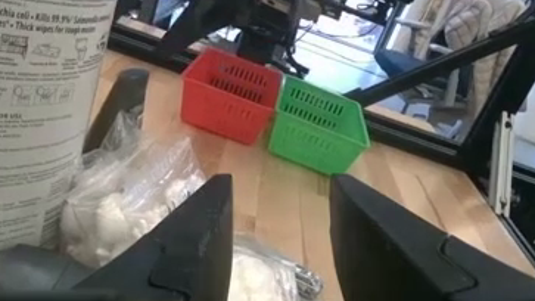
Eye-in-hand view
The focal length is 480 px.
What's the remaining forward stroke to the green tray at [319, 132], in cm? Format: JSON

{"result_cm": 39.3}

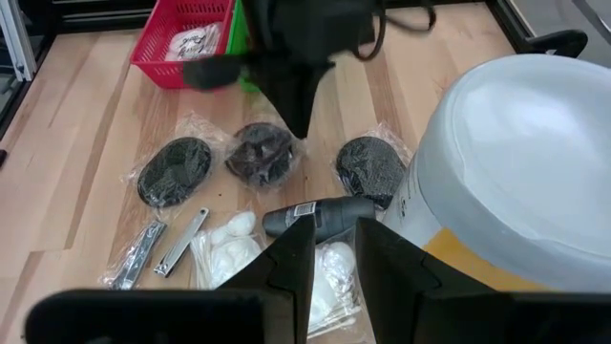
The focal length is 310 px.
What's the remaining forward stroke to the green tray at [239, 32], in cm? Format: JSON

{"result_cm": 38.0}

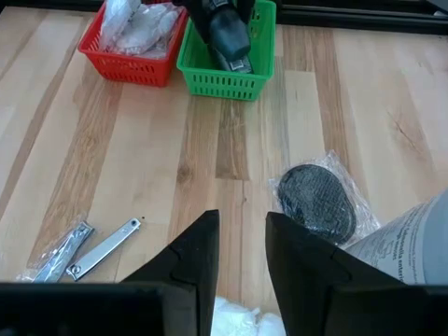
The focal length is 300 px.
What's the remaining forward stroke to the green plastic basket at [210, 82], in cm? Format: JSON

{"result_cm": 28.8}

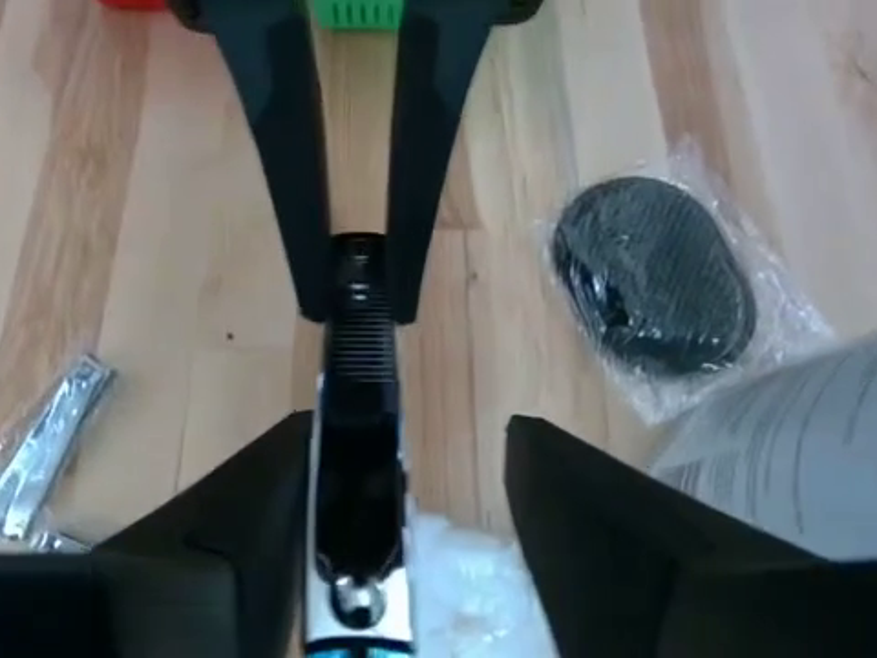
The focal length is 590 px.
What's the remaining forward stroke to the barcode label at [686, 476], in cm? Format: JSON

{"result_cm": 6.4}

